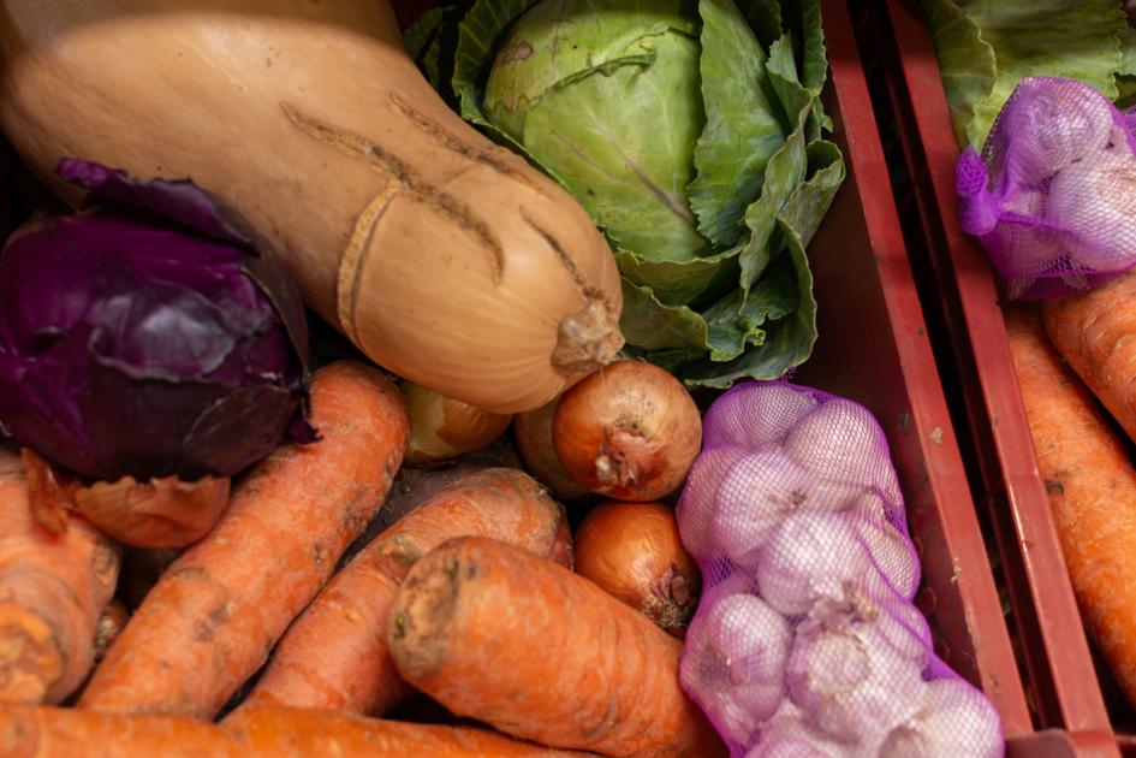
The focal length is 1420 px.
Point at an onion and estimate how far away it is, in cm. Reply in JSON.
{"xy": [126, 503], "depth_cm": 57.7}
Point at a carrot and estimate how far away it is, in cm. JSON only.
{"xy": [260, 557], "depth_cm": 63.0}
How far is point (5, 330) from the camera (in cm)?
57.2
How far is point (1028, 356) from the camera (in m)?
0.77
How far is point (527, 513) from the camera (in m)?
0.70
